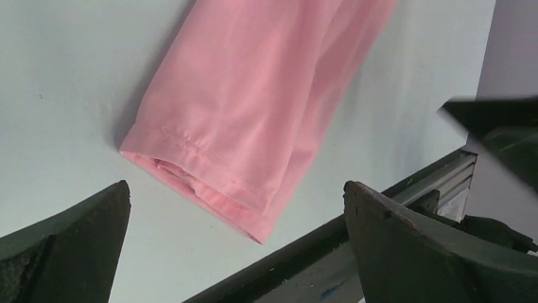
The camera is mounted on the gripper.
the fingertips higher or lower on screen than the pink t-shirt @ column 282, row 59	lower
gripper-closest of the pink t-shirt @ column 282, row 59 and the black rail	pink t-shirt
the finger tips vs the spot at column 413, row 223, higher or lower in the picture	higher
